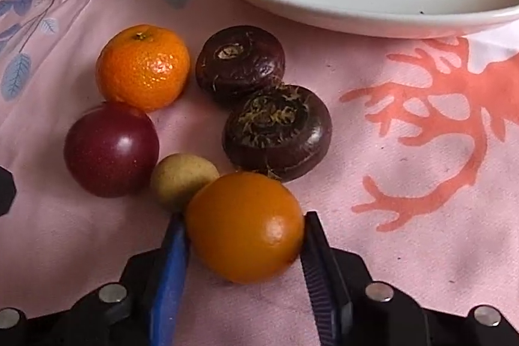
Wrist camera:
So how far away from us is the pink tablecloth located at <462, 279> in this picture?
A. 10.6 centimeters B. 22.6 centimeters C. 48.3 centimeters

A.

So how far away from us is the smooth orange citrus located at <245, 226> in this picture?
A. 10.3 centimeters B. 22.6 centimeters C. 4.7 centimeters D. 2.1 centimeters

A.

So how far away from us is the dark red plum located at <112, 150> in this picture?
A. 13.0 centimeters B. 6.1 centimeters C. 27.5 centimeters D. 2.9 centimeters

A.

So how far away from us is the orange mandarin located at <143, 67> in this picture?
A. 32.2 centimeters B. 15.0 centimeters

B.

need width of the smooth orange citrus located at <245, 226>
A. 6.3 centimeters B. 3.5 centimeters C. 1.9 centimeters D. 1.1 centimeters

B.

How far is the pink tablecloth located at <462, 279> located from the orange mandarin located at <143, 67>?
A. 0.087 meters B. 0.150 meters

B.

